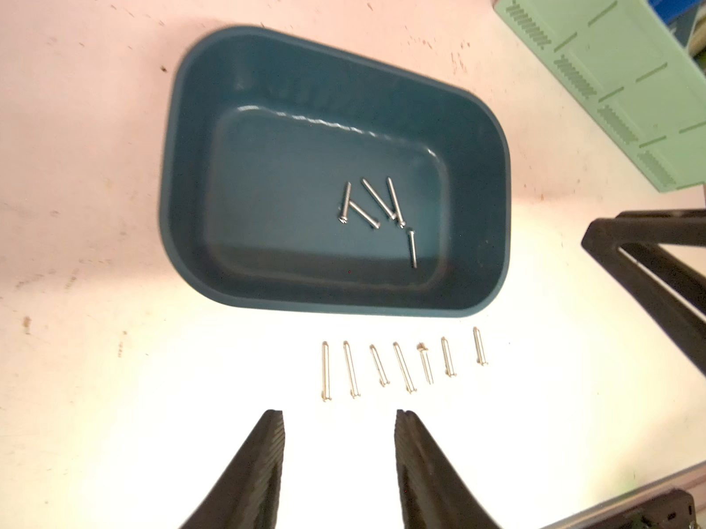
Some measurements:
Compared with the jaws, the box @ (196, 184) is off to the left.
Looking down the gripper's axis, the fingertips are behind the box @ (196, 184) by 150 mm.
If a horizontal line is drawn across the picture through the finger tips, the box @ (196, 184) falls above it.
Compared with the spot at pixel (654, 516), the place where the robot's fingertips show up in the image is higher.
